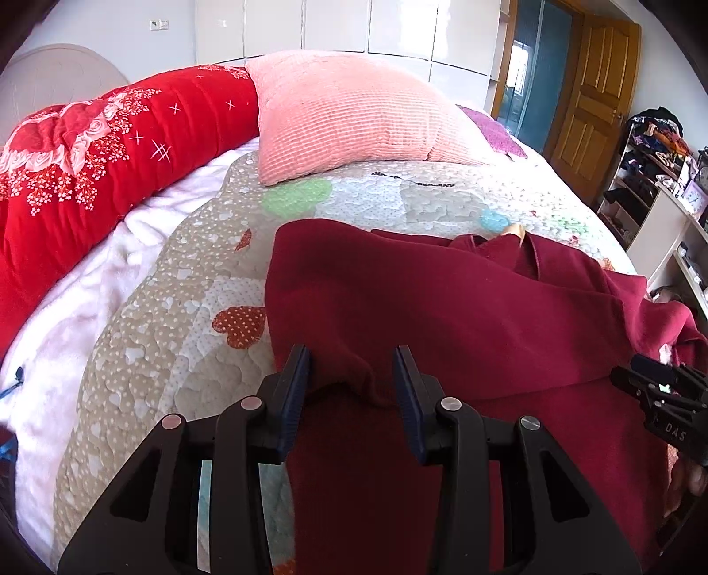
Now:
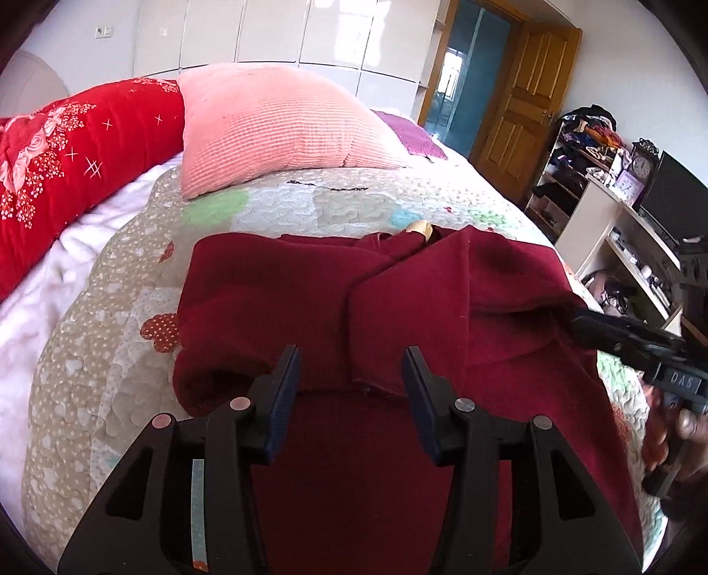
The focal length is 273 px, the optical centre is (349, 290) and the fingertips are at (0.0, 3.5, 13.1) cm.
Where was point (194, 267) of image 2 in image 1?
[277, 256]
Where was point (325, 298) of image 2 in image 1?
[425, 302]
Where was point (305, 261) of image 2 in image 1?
[403, 259]
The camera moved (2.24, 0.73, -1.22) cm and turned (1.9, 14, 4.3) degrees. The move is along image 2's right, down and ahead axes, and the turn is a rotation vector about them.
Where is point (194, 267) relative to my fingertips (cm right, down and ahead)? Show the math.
Match in image 1: (277, 256)
Lens distortion: too large to triangulate
Depth by eye ≈ 19.0 cm
Right of the camera ≈ -12.2 cm
Down from the camera ≈ -1.8 cm
Offset = (right, down, depth) - fingertips = (-12.2, -1.8, 19.0) - (0.0, 3.5, 13.1) = (-12.2, -5.3, 5.9) cm
Between the fingers? no
